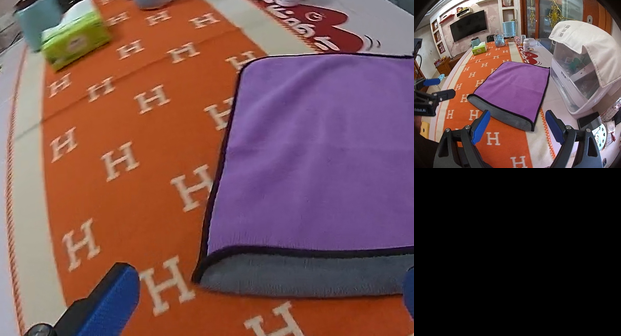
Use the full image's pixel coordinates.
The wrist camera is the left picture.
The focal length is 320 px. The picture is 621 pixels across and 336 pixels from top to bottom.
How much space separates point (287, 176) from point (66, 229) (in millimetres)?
266

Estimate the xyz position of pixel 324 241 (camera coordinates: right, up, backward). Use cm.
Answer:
(10.7, -6.9, -27.2)

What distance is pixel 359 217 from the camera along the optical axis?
27.6cm

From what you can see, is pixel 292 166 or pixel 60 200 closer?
pixel 292 166

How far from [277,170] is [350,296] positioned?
150 millimetres

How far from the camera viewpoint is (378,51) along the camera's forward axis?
1.391ft

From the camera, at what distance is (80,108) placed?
483 mm

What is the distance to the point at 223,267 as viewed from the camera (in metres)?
0.268

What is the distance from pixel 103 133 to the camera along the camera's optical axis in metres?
0.432

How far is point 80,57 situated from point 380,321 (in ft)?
2.172

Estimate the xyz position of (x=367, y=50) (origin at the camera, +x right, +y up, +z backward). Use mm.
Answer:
(248, 192, -429)

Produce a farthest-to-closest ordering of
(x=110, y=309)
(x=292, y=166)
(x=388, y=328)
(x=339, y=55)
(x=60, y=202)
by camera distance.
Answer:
(x=339, y=55), (x=60, y=202), (x=292, y=166), (x=388, y=328), (x=110, y=309)

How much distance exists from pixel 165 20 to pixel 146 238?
464 millimetres

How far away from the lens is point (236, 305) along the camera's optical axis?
10.36 inches

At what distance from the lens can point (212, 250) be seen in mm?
292

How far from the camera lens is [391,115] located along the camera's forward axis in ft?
1.108

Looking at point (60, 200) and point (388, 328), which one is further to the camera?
point (60, 200)

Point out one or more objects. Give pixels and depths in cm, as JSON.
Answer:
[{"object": "purple towel", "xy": [337, 158], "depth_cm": 32.0}, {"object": "tissue box", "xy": [78, 40], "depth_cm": 55.7}]
